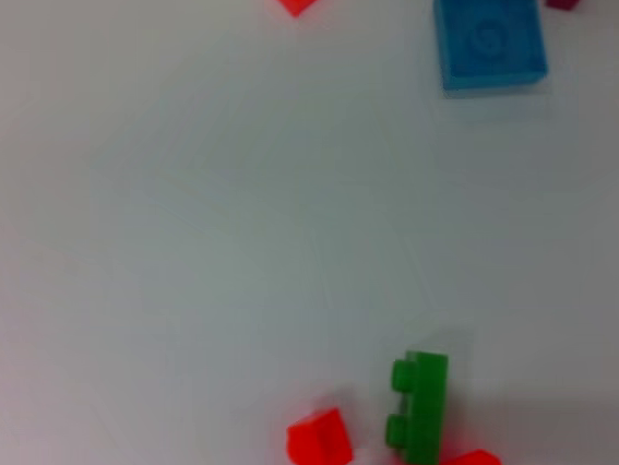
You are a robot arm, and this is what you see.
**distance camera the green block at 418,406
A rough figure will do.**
19cm

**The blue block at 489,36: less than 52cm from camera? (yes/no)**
Yes

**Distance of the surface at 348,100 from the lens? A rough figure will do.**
22cm

